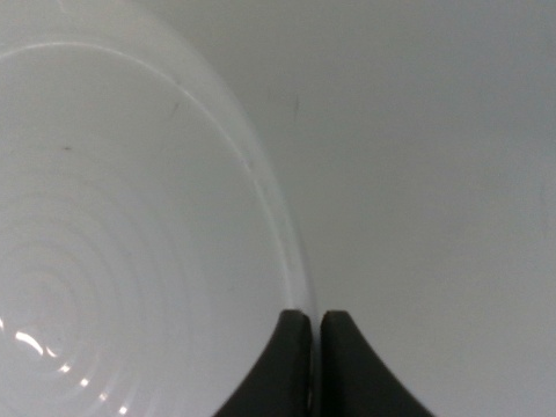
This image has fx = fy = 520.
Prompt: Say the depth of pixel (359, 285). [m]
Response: About 0.196 m from the camera.

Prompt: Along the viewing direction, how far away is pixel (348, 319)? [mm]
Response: Depth: 110 mm.

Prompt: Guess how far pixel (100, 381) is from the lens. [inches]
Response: That's 5.8 in.

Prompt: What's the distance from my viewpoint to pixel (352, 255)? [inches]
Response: About 7.8 in.

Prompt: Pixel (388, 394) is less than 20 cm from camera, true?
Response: yep

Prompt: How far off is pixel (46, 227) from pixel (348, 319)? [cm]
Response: I get 9.1 cm.

